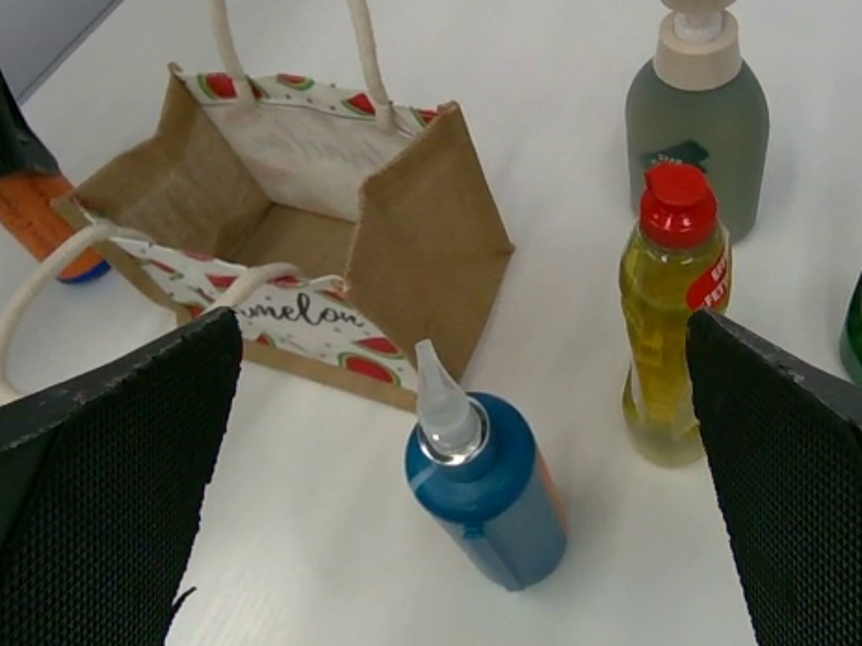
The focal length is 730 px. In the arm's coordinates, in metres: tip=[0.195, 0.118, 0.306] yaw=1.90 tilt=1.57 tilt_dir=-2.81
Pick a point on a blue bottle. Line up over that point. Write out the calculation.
Blue bottle: at (485, 483)
Going straight down, the gripper lands at: (580, 618)
Offset right in the picture ~ -0.024 m
Offset up in the picture ~ 0.023 m
Picture right, in the arm's axes = (cos(yaw), sin(yaw)) = (cos(1.90), sin(1.90)) = (-0.323, 0.946)
Picture up, in the arm's axes = (-sin(yaw), cos(yaw)) = (-0.946, -0.323)
Move = offset right * picture right + offset up * picture up = -0.024 * (-0.323, 0.946) + 0.023 * (-0.946, -0.323) = (-0.014, -0.030) m
Goal = tip + move = (0.195, 0.118) + (-0.014, -0.030) = (0.181, 0.088) m
Distance to move = sqrt((-0.014)**2 + (-0.030)**2) = 0.033 m
Lined up to begin with (within 0.02 m)? 0.033 >= 0.02, so no
